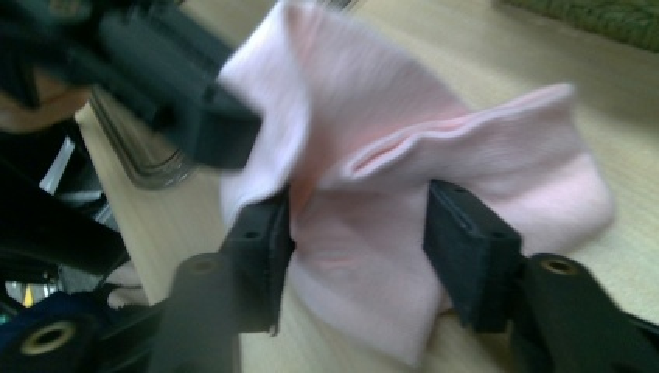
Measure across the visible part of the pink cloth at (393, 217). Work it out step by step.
Actual size ~ 7.5 cm
Endpoints: (355, 338), (437, 80)
Apparent size = sqrt((437 - 355)**2 + (338 - 80)**2) = 271 px
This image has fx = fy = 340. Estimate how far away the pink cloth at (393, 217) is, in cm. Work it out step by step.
Depth = focal length * actual size / apparent size = 340 * 7.5 / 271 = 9.4 cm
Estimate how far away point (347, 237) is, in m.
0.10
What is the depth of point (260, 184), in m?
0.08
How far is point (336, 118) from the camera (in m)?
0.09
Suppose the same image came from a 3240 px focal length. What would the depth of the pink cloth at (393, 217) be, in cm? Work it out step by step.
Depth = focal length * actual size / apparent size = 3240 * 7.5 / 271 = 89.7 cm
